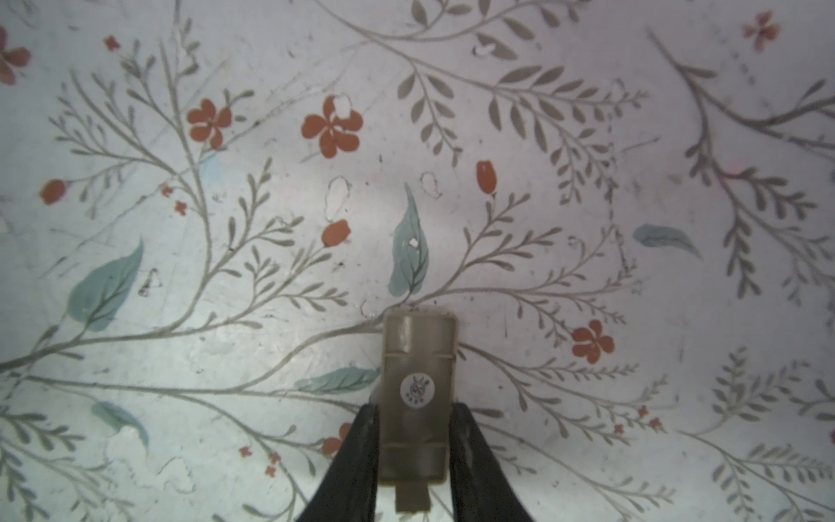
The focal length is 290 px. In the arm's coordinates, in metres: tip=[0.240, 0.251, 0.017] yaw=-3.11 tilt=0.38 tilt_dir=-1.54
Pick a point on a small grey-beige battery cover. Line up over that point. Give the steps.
Small grey-beige battery cover: at (418, 361)
Where the gripper would land: (411, 420)
Gap right in the image ≈ 0.003 m
Gap up in the image ≈ 0.018 m
Image right, in the arm's axes = (cos(yaw), sin(yaw)) = (cos(-3.11), sin(-3.11)) = (-1.000, -0.032)
Image up, in the arm's axes = (-sin(yaw), cos(yaw)) = (0.032, -1.000)
Move = gap right × image right + gap up × image up = 0.003 × (-1.000, -0.032) + 0.018 × (0.032, -1.000) = (-0.002, -0.018) m
Goal = tip + move = (0.240, 0.251) + (-0.002, -0.018) = (0.238, 0.233) m
Length of the move = √((-0.002)² + (-0.018)²) = 0.018 m
Already lined up (within 0.02 m)? 0.018 < 0.02, so yes
